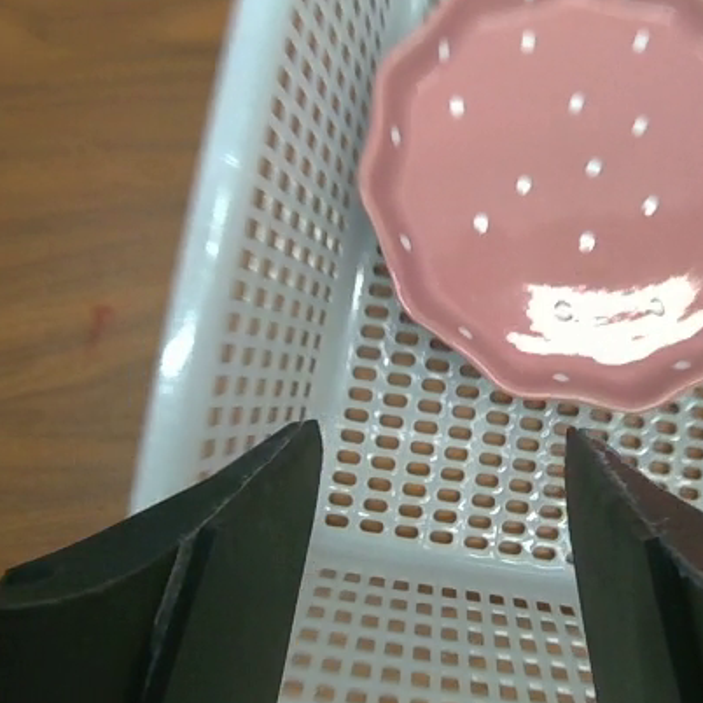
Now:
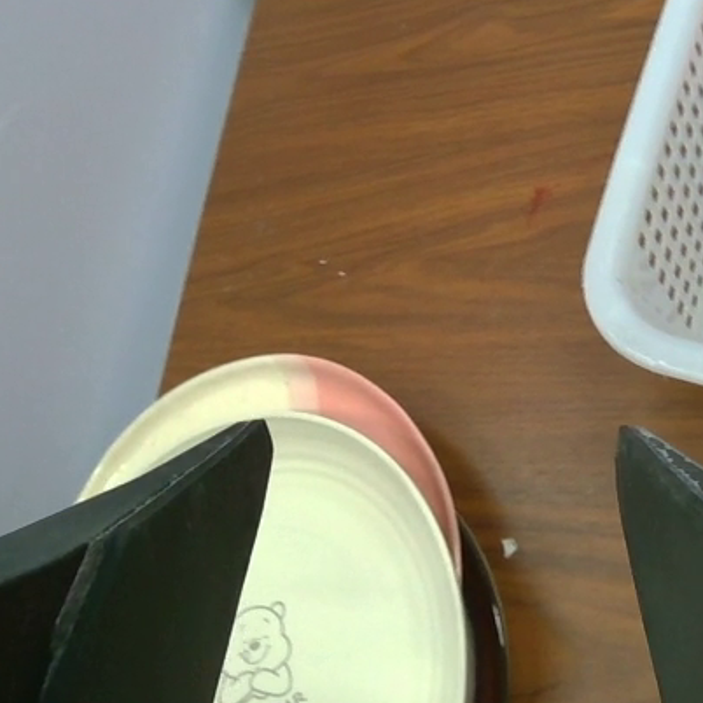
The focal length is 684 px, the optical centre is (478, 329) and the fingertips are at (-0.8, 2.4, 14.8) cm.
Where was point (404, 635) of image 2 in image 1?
out of view
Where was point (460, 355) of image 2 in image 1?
[23, 542]
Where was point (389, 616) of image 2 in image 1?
out of view
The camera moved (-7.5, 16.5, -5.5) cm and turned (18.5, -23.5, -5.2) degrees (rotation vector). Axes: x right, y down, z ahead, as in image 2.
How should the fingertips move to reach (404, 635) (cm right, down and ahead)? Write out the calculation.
Same point in image 1: out of view, so can't triangulate
Depth by eye ≈ 25.1 cm
Right of the camera = (x - centre x) * depth / focal length = (404 - 478) * 25.1 / 684 = -2.7 cm
Down from the camera = (y - centre y) * depth / focal length = (635 - 329) * 25.1 / 684 = 11.2 cm
Offset = (right, down, depth) - fingertips = (-2.7, 11.2, 25.1) - (-0.8, 2.4, 14.8) = (-1.9, 8.8, 10.3) cm
Is that point where the fingertips would close? no
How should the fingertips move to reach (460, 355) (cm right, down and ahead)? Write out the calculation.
Same point in image 1: (23, 542)
Lens distortion: small
Corrected for the turn = (23, 542) rotated by (-18.5, 23.5, 5.2) degrees = (296, 725)
Disparity in y = 725 - 355 = 370 px
Pixels from centre = 725 - 329 = 396 px
Depth = (focal length * move down - pixels from centre * move ahead) / disparity = (684 * 16.5 - 396 * (-5.5)) / 370 = (11286 - (-2178)) / 370 = 13464 / 370 = 36.4 cm
Right of the camera = (x - centre x) * depth / focal length = (460 - 478) * 36.4 / 684 = -1.0 cm
Down from the camera = (y - centre y) * depth / focal length = (355 - 329) * 36.4 / 684 = 1.4 cm
Offset = (right, down, depth) - fingertips = (-1.0, 1.4, 36.4) - (-0.8, 2.4, 14.8) = (-0.2, -1.0, 21.6) cm
Is that point where the fingertips would close? no
